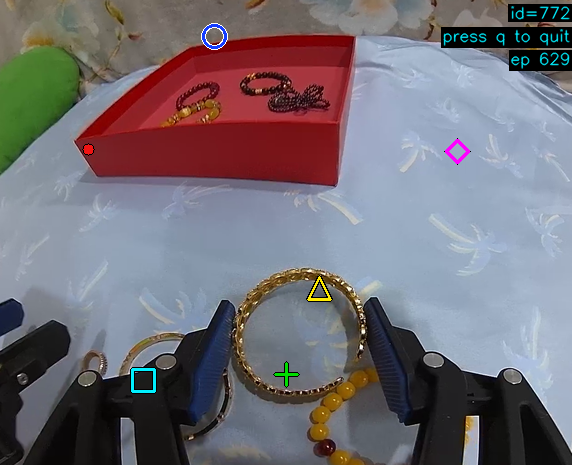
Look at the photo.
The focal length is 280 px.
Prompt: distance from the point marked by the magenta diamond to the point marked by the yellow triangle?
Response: 6.7 inches

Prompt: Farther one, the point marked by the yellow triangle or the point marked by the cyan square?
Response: the point marked by the yellow triangle

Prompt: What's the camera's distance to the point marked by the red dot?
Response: 8.2 inches

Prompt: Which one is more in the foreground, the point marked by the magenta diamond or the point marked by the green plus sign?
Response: the point marked by the green plus sign

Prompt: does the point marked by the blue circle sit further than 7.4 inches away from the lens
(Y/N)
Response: Y

